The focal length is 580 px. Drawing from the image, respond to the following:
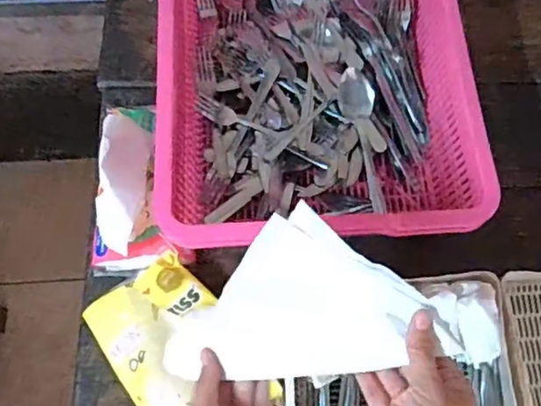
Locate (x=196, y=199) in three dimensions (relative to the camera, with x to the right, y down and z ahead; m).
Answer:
(-0.075, -0.005, 0.599)

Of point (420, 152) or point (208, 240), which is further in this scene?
point (420, 152)

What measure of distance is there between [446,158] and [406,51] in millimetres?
135

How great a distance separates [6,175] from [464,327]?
123.2cm

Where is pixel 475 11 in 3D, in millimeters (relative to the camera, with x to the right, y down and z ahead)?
(262, -243, 714)

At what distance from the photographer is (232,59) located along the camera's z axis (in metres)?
0.654

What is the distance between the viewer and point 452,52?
0.580 metres

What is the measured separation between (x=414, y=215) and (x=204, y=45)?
31.8 centimetres

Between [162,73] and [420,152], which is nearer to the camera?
[162,73]

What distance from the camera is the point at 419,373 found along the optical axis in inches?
13.91

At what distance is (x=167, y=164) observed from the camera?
0.529 metres

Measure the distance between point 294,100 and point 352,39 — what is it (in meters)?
0.095

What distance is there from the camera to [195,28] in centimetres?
67.4

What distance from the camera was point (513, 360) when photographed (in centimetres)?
53.1

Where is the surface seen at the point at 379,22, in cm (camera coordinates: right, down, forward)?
(12.5, -20.5, 64.2)

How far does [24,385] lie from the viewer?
1.226 metres

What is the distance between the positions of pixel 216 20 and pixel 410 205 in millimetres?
312

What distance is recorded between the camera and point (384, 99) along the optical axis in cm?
63.5

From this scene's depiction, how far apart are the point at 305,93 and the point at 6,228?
3.653ft

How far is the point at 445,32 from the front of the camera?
59.5 centimetres
